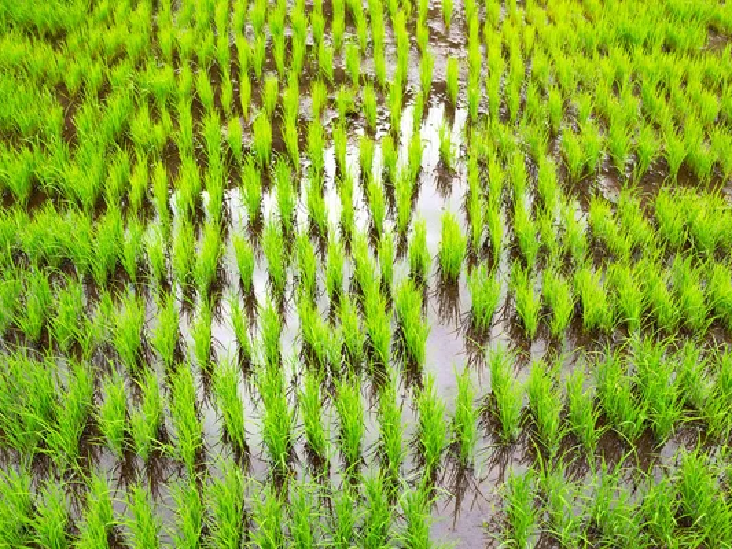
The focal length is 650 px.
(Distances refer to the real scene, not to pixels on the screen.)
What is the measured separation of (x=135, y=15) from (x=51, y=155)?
167 cm

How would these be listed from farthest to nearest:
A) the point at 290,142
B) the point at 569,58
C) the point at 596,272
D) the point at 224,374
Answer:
1. the point at 569,58
2. the point at 290,142
3. the point at 596,272
4. the point at 224,374

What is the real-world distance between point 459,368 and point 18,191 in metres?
2.06

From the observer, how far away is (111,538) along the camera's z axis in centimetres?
173

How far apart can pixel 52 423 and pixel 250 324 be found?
76 cm

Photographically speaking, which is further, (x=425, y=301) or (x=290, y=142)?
(x=290, y=142)

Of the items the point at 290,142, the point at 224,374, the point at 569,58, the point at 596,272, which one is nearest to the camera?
the point at 224,374

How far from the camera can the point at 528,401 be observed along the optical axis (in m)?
2.15

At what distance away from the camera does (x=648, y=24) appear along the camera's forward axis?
4241 mm

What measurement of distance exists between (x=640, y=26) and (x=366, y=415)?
3421mm

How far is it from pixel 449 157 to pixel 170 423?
1.89 meters

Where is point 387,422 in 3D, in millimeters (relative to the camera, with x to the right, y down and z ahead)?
(66, 444, 1946)

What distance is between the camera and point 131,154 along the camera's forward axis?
317 centimetres

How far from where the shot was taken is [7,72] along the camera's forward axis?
142 inches

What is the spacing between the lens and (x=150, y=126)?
10.6ft

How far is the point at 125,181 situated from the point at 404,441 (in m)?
1.81

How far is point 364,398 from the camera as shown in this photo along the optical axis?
2133mm

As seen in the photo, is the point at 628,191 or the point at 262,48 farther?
the point at 262,48

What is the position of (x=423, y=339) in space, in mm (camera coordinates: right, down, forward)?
(200, 226, 2245)

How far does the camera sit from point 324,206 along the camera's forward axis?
113 inches

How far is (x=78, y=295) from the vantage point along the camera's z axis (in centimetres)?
230

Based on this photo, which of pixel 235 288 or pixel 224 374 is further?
pixel 235 288

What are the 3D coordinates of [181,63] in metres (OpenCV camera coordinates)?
(-1.13, -1.29, 3.96)
